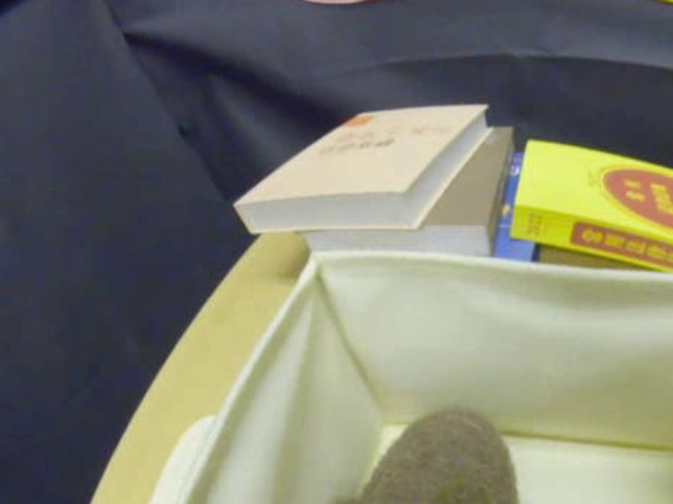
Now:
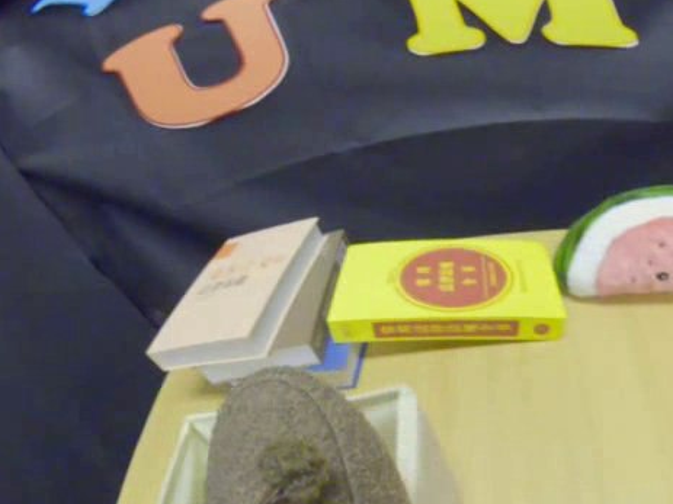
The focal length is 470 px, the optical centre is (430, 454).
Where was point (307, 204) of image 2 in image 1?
[466, 97]
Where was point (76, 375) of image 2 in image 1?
[126, 254]
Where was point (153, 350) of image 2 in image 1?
[248, 201]
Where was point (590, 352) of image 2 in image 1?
out of view
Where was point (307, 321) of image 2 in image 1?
[477, 202]
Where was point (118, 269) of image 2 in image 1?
[205, 141]
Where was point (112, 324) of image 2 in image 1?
[182, 199]
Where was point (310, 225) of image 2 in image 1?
[477, 111]
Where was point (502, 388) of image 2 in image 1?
out of view
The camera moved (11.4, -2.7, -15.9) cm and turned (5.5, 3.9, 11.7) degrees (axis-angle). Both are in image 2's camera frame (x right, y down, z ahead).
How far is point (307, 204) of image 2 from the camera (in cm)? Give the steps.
Match in image 1: (466, 97)
Lens distortion: too large to triangulate
Depth ~ 68.9 cm
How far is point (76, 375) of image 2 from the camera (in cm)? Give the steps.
Match in image 1: (126, 254)
Lens distortion: too large to triangulate
Depth ~ 72.9 cm
